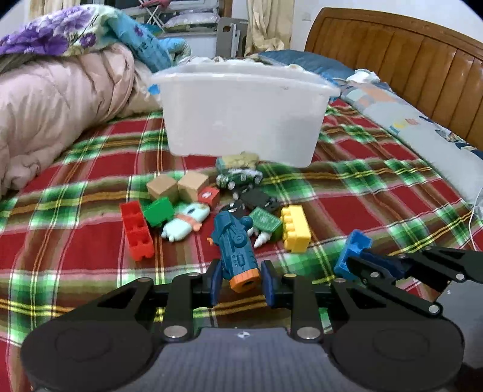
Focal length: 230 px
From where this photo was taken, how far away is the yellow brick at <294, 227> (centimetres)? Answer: Approximately 21.7 centimetres.
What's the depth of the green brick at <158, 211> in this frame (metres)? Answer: The depth is 0.223 metres.
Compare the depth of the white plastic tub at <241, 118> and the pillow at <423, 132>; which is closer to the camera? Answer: The white plastic tub.
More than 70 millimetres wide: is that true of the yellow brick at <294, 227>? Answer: No.
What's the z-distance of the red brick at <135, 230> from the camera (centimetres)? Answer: Close to 20.2 centimetres.
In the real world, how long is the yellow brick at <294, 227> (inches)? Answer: I make the yellow brick at <294, 227> about 2.1 inches.
